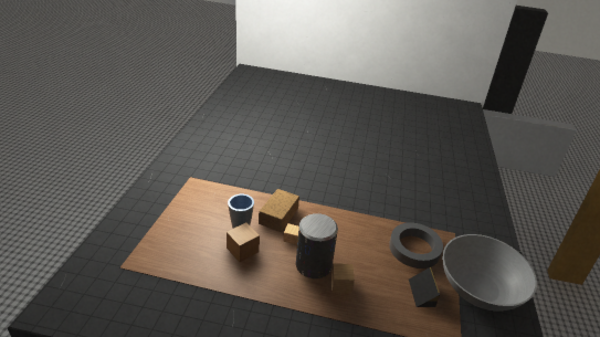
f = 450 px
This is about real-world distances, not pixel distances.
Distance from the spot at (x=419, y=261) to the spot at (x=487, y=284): 14.3 centimeters
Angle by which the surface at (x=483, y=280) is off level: 1 degree
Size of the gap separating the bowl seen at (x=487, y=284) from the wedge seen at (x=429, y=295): 2.3 centimeters
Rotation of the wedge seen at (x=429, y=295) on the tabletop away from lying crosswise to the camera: 89 degrees
